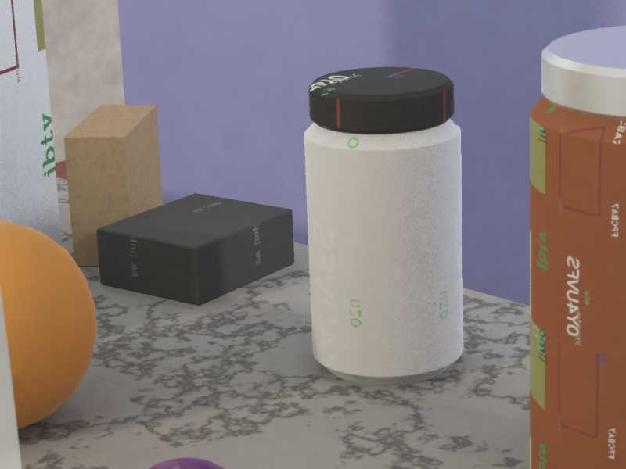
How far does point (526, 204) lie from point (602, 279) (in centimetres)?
45.5

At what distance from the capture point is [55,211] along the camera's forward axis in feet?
2.617

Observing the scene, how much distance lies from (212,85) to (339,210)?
49.4 cm

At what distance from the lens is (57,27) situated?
12.822 ft

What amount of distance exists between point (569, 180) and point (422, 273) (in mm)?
157

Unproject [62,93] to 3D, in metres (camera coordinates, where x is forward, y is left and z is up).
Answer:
(3.953, 0.581, 0.328)

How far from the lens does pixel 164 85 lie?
3.783ft

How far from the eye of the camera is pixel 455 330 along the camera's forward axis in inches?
25.96

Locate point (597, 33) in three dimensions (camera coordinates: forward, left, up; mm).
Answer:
(529, -88, 63)

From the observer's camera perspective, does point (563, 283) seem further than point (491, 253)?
No

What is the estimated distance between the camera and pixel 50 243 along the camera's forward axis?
618 millimetres

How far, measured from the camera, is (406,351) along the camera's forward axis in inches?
25.48

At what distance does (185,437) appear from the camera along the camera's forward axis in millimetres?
616

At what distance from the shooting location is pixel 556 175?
1.624ft

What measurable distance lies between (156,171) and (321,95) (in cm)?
24.1

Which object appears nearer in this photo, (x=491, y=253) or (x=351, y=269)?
(x=351, y=269)

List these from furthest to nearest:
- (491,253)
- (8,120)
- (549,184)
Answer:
(491,253), (8,120), (549,184)
